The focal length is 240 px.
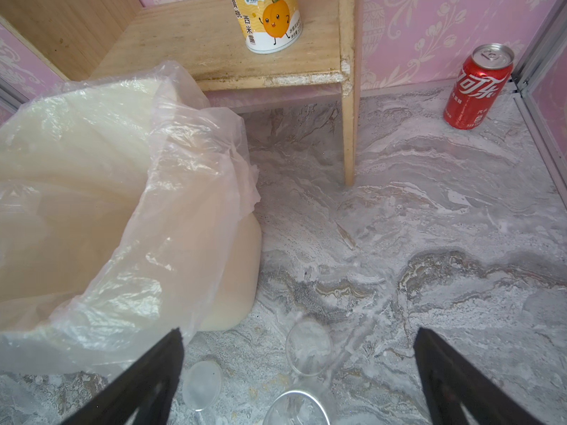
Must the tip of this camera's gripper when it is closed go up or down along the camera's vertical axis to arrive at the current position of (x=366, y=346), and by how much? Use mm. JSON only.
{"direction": "down", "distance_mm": 122}

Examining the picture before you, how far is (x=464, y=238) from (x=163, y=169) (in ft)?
1.32

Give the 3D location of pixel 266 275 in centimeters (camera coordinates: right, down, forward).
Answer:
(-2.7, 9.7, 39.9)

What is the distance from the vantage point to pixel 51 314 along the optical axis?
144 millimetres

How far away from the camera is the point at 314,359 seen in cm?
33.2

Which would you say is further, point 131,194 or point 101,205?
point 131,194

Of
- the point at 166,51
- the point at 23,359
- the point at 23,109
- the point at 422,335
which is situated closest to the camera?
the point at 422,335

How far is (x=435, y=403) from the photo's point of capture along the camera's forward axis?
0.266 feet

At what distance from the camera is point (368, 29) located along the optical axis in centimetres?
43.1

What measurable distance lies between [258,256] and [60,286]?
0.23 metres

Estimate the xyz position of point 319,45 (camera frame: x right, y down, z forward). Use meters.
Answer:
(0.043, -0.179, 0.270)

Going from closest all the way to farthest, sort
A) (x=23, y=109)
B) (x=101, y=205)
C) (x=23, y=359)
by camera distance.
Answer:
(x=23, y=359) < (x=23, y=109) < (x=101, y=205)

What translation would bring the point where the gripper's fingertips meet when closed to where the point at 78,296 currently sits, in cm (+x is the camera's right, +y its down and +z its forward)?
(-11.9, -0.6, 4.4)

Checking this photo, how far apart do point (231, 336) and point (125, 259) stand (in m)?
0.28

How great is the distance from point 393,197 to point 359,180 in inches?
2.57

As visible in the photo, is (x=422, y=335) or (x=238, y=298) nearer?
(x=422, y=335)

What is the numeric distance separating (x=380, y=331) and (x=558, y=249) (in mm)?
269

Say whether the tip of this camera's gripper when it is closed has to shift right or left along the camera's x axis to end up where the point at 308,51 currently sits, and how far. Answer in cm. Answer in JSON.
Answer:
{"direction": "right", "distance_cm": 2.3}

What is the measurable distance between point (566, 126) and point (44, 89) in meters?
1.15

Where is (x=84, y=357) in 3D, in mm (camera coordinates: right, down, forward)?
(-117, 80, 149)

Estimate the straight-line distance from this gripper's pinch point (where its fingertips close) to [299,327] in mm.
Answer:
280

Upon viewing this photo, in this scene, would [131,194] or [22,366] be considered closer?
[22,366]

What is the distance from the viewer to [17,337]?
0.14 meters

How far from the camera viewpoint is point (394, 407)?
28.8 cm

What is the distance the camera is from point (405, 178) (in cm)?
40.8

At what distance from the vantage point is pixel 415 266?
0.35m

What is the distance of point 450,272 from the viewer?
33.1 cm
